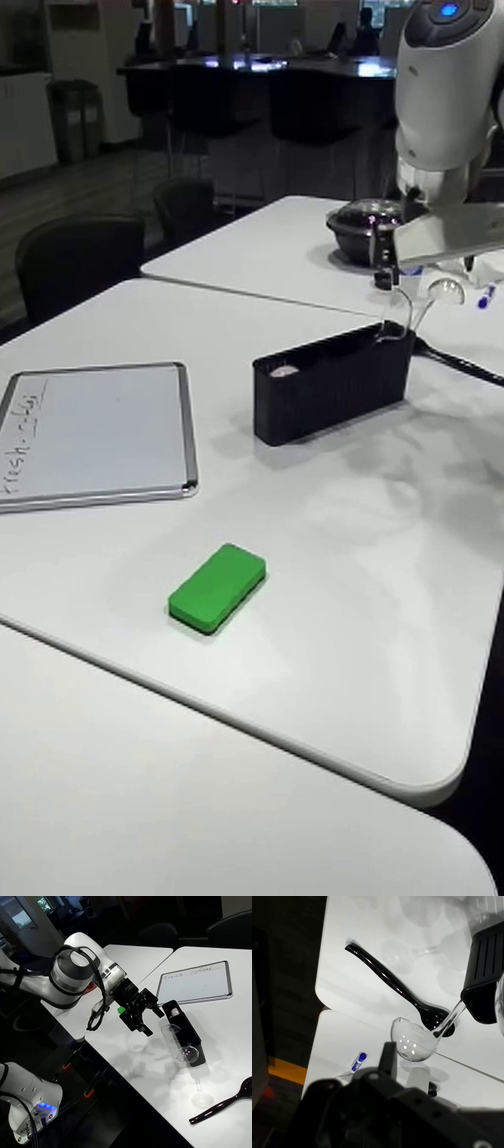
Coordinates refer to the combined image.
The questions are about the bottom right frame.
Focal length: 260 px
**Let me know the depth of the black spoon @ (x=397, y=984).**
0.44 m

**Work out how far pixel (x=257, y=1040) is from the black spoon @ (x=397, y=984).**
2.09 m

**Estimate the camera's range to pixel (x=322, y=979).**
0.50 m

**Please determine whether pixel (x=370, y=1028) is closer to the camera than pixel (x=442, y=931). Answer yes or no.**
no

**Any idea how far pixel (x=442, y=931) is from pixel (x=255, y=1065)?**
2.52 m

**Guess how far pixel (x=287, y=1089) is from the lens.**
3.72 m

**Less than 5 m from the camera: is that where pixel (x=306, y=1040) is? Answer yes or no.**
yes

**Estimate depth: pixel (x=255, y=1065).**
2.51 m

